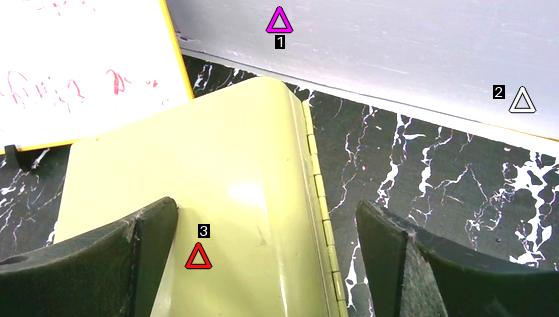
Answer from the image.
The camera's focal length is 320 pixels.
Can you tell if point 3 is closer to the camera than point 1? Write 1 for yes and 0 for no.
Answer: 1
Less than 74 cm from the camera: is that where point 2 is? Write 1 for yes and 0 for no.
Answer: 1
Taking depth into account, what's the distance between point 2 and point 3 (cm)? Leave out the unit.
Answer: 34.0
